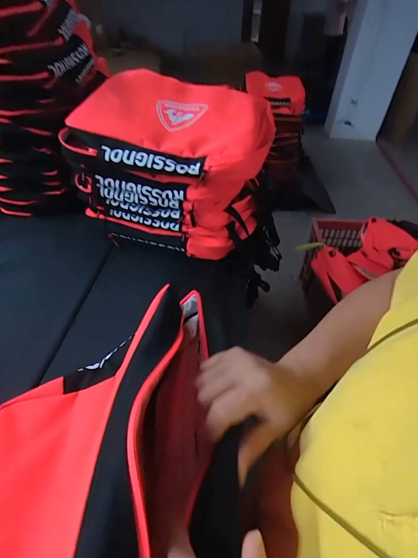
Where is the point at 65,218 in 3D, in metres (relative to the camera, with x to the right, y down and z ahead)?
(-0.484, -0.206, 0.997)

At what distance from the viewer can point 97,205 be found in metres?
0.855

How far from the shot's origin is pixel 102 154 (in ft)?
2.257

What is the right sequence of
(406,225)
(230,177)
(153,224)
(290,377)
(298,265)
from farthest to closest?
(298,265) → (406,225) → (153,224) → (230,177) → (290,377)

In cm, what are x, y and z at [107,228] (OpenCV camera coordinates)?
(-30.5, -15.2, 88.9)

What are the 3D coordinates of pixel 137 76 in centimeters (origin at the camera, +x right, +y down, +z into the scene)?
(-21.3, -60.1, 87.6)

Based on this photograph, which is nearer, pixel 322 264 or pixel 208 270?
pixel 208 270

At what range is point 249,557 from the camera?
0.159 meters

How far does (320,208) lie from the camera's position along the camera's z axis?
2599 mm

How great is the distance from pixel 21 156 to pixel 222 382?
100.0 centimetres

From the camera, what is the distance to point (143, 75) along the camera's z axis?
2.865ft

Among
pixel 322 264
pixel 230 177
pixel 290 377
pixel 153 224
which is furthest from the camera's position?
pixel 322 264

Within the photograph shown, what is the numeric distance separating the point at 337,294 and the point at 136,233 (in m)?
0.882

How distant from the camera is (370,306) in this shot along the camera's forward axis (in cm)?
36.8

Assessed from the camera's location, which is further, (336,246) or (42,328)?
(336,246)

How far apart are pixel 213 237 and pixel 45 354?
50.1 centimetres

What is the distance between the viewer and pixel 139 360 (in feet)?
1.868

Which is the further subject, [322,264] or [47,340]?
[322,264]

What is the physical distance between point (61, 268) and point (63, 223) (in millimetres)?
224

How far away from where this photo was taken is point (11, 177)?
916 mm

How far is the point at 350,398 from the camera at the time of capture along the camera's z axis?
211 millimetres

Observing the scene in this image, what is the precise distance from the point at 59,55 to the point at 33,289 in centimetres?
66.1

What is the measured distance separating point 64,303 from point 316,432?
709 mm
